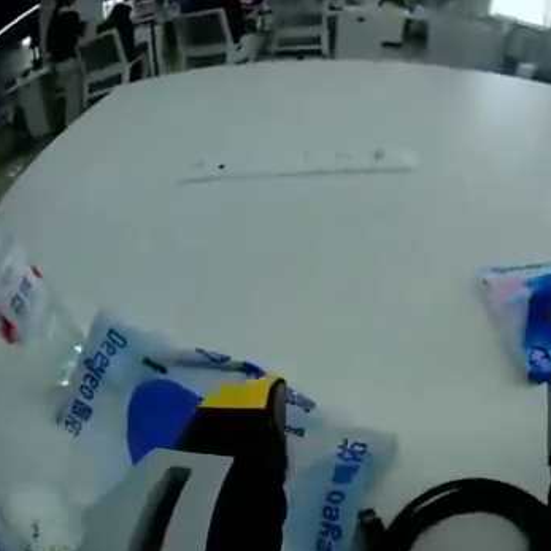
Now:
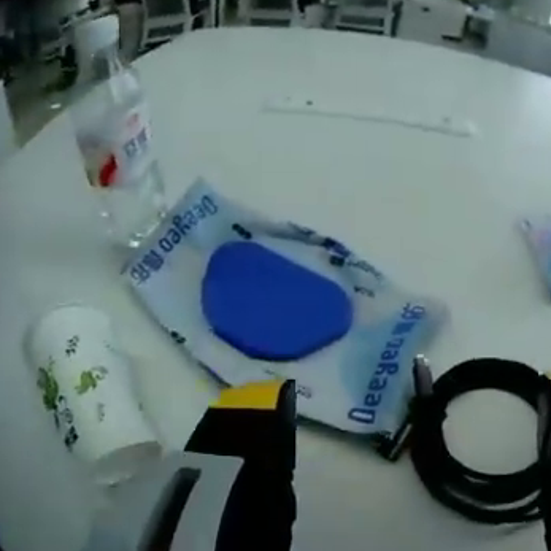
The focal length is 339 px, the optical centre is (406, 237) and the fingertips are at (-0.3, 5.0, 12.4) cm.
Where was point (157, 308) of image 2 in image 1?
[96, 464]
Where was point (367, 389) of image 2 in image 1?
[315, 549]
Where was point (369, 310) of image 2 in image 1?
[301, 453]
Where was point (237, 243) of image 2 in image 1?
[152, 382]
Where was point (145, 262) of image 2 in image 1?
[74, 413]
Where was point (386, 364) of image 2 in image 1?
[329, 525]
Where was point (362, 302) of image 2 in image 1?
[293, 442]
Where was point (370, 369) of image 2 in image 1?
[314, 527]
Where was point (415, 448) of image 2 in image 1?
out of view
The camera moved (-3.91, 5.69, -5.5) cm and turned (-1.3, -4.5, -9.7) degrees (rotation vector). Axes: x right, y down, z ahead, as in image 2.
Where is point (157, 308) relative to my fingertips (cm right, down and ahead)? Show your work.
Same point in image 1: (96, 464)
Lens distortion: too large to triangulate
Depth by eye ≈ 17.2 cm
Right of the camera ≈ -16.1 cm
Down from the camera ≈ 4.6 cm
From the fingertips = (right, down, depth) - fingertips = (-16.1, 4.6, 17.2) - (-0.3, 5.0, 12.4) = (-15.8, -0.4, 4.8) cm
If I closed now, would that point be between the fingertips? no
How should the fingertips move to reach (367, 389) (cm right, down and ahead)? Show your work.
Same point in image 1: (315, 549)
Lens distortion: too large to triangulate
Depth by eye ≈ 16.6 cm
Right of the camera ≈ -2.1 cm
Down from the camera ≈ 8.1 cm
From the fingertips = (right, down, depth) - fingertips = (-2.1, 8.1, 16.6) - (-0.3, 5.0, 12.4) = (-1.8, 3.1, 4.2) cm
If I closed now, would that point be between the fingertips? no
